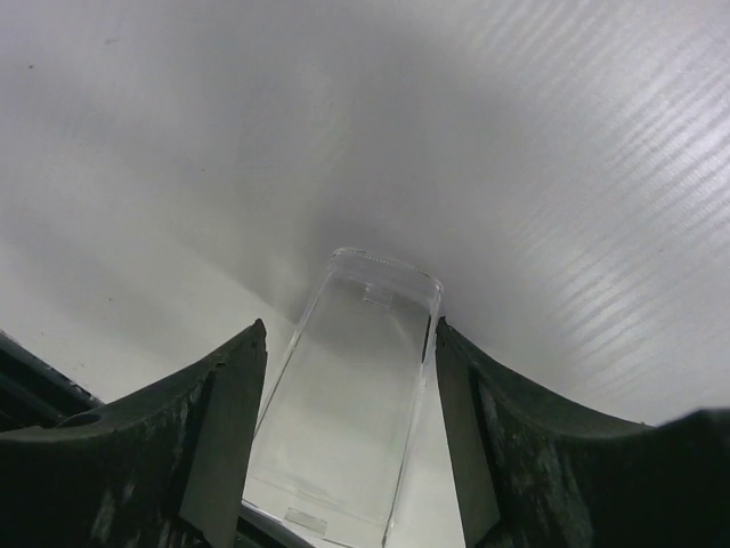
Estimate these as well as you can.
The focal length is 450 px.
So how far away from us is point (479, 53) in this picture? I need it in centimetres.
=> 10.9 centimetres
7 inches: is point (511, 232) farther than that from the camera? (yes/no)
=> no
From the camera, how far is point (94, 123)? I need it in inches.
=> 5.7 inches
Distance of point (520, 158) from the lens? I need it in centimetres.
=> 11.9 centimetres
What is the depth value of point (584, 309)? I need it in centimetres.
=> 13.6 centimetres
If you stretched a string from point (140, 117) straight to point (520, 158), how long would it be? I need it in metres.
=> 0.115 metres
